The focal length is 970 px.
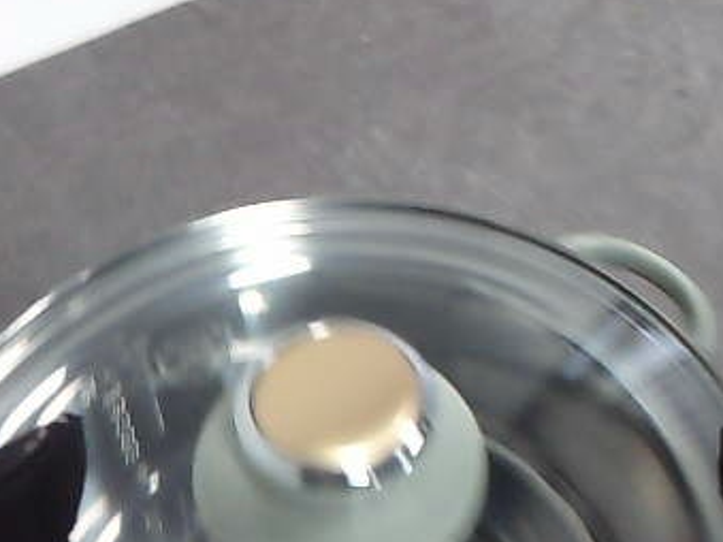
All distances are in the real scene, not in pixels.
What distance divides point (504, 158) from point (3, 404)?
13.60 inches

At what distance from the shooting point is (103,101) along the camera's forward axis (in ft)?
1.984

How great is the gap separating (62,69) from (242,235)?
1.133 ft

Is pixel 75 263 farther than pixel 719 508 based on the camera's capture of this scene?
Yes

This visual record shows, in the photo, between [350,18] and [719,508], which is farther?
[350,18]

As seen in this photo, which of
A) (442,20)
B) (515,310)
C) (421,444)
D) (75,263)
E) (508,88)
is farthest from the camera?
(442,20)

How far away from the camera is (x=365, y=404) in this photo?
22.7cm

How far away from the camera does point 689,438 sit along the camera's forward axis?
29.6 centimetres

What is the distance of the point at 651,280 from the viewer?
0.341 metres

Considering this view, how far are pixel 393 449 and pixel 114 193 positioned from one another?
1.209 ft

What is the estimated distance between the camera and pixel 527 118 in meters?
0.588

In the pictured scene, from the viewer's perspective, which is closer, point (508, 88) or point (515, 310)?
point (515, 310)

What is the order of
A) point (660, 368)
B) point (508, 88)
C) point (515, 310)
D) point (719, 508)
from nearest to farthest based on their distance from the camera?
1. point (719, 508)
2. point (660, 368)
3. point (515, 310)
4. point (508, 88)

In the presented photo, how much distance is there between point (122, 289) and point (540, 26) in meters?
0.423

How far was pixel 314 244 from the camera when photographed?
34.1 centimetres

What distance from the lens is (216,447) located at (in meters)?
0.249

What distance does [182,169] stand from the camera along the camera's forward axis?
0.562m

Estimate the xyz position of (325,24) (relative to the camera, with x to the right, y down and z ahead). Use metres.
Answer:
(-0.025, -0.168, 0.658)

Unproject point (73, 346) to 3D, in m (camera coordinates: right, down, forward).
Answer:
(-0.090, 0.024, 0.309)

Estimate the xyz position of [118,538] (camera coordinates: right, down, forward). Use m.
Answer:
(-0.077, 0.085, 0.315)

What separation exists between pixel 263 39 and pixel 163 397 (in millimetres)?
382

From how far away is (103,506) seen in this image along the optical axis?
0.309m

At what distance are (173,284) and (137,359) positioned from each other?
2.8 centimetres
